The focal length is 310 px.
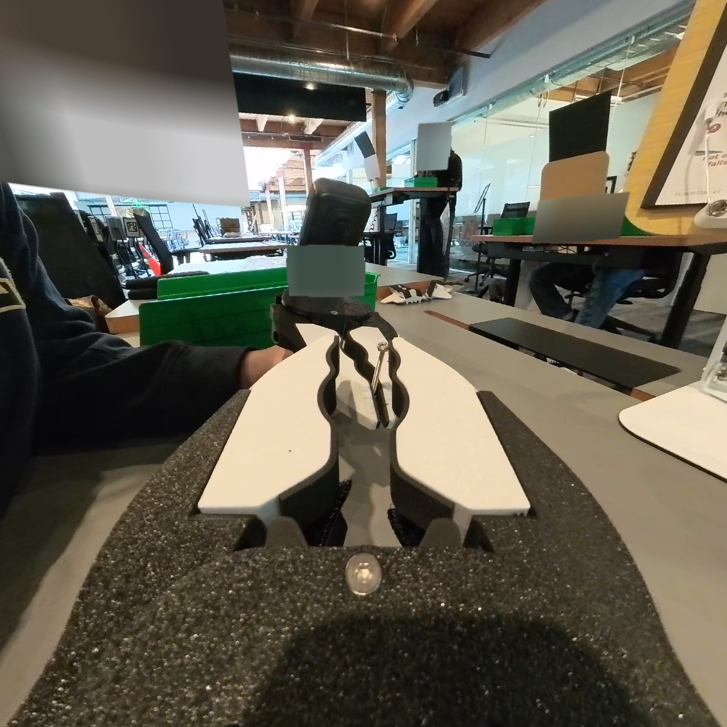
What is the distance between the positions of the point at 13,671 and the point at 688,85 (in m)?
0.568

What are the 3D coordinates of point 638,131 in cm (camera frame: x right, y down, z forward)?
(303.0, -255.4, 336.4)

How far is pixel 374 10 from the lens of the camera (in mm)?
3921

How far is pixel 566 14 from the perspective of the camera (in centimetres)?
332.4

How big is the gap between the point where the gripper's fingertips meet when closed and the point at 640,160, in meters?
0.335

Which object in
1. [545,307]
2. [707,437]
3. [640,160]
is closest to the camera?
[707,437]

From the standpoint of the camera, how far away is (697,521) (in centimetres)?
17.8

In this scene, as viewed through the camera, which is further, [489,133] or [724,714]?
[489,133]

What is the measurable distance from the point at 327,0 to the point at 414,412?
18.825 ft

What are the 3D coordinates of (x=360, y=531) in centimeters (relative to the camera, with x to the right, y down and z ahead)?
(-0.2, 10.0, 18.2)

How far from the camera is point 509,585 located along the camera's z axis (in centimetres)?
4.7

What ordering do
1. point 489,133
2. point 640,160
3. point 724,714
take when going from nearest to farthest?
1. point 724,714
2. point 640,160
3. point 489,133

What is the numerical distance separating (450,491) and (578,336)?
503 mm

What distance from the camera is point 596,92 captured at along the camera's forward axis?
12.770ft

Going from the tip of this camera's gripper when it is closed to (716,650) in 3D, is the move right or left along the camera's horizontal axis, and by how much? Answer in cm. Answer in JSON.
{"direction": "right", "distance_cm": 14.5}

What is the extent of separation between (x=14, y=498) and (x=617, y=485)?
0.420 metres

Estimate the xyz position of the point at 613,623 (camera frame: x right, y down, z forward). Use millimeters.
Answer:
(38, 40, 47)

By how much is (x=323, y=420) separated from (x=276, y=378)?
2.6 cm

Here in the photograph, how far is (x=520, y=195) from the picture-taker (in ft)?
13.909

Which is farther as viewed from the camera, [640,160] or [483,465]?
[640,160]

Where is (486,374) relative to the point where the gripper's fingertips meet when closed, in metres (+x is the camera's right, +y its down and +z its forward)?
(0.145, 0.023, 0.218)

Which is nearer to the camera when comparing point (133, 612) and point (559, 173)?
point (133, 612)

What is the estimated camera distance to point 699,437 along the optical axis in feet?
0.788

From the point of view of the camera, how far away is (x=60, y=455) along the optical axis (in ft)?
0.854

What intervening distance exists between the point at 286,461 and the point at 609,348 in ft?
1.616

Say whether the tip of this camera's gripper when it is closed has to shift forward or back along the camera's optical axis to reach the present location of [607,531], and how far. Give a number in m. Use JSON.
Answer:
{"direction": "back", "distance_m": 0.085}

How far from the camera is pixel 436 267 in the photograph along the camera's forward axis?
3.650 m
